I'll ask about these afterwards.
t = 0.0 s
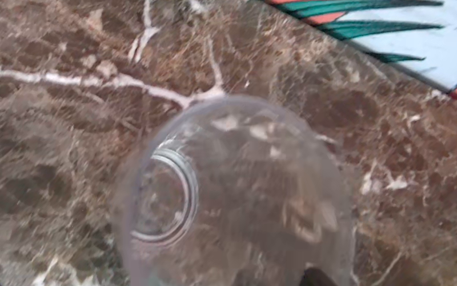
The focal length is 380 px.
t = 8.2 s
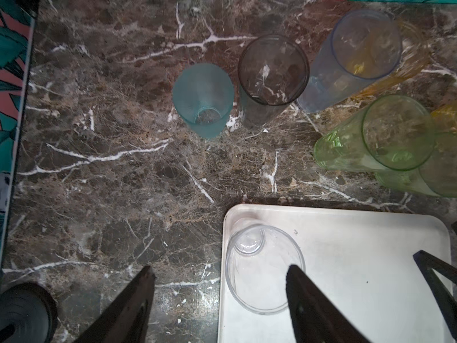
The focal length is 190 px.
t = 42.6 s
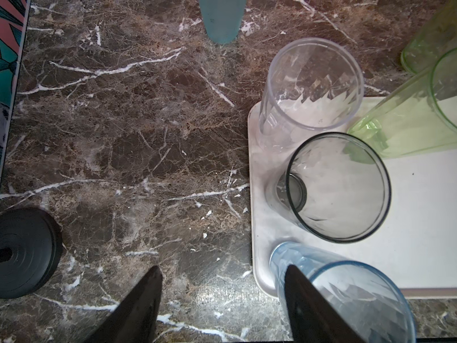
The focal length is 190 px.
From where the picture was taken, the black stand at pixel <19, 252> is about 25.5cm away.
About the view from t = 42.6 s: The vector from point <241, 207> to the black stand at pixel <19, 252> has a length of 31.2cm.
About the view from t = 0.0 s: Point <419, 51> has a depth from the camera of 35.1cm.
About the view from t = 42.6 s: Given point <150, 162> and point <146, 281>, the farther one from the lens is point <150, 162>.
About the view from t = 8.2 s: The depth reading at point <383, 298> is 34.4cm.
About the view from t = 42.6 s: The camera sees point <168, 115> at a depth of 30.9cm.
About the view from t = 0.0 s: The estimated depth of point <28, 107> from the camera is 23.4cm.
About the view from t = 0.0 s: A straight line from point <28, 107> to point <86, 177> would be 5.8cm long.
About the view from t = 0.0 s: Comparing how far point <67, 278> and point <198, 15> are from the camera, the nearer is point <67, 278>.
